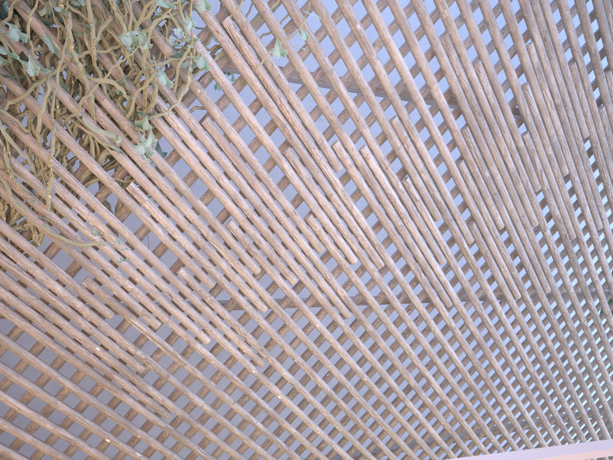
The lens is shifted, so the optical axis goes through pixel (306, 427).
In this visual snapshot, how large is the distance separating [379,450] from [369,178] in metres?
1.26

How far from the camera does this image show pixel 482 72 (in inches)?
73.6

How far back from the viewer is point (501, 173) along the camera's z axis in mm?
2089

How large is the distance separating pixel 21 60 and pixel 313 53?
0.88 meters

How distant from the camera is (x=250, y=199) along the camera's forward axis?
1706mm

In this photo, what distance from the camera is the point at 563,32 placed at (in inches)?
123

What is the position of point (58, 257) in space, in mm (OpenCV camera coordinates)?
(-1388, -955, 2755)

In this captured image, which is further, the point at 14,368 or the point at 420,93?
the point at 420,93

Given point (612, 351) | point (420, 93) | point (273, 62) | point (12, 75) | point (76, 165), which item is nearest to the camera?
point (12, 75)

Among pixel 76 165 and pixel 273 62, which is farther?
pixel 76 165

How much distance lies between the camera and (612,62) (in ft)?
6.89

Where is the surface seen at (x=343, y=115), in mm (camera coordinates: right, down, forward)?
(135, -1130, 1780)

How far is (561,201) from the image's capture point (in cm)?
228

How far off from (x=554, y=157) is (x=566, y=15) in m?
0.49

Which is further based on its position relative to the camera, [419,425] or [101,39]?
[419,425]

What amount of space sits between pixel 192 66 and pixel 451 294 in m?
1.34

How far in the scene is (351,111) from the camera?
173 centimetres

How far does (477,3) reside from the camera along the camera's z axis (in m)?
1.82

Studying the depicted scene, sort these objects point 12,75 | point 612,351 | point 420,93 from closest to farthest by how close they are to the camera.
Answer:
point 12,75 < point 420,93 < point 612,351

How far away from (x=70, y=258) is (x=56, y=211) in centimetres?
140

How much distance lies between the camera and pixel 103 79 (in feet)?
4.28

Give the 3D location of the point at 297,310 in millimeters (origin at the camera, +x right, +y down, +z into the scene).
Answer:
(-38, -482, 2021)

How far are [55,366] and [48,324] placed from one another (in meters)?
0.17
